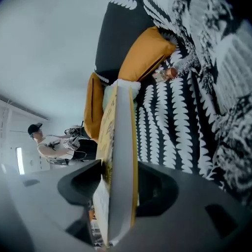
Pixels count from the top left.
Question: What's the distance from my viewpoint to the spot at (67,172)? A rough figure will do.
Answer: 5 centimetres

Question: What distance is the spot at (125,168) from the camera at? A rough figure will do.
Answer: 7 centimetres

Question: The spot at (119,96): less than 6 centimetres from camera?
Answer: no

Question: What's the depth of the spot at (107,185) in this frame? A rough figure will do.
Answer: 7 centimetres

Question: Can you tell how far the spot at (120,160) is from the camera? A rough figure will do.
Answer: 8 centimetres

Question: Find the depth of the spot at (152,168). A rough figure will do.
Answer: 7 centimetres

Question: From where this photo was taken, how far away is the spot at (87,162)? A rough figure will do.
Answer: 7 centimetres

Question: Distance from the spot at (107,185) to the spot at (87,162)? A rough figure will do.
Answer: 3 centimetres

